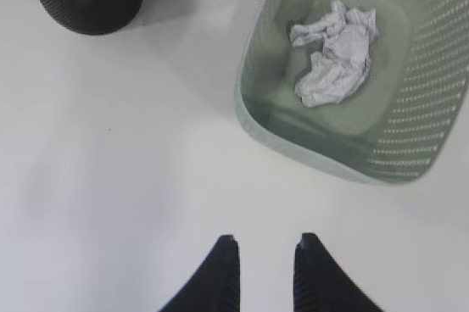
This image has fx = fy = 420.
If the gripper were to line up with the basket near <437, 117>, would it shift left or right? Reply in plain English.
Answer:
To grasp the basket near <437, 117>, the jaws have to slide right.
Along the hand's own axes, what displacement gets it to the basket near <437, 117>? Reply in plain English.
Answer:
The hand-frame displacement from the fingertips to the basket near <437, 117> is 13.0 cm right, 2.6 cm down and 19.0 cm forward.
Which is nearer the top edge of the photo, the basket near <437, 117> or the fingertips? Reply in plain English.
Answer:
The basket near <437, 117> is nearer the top of the photo than the fingertips.
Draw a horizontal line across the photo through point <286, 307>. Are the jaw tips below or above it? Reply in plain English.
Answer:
In the photo, the jaw tips are above point <286, 307>.
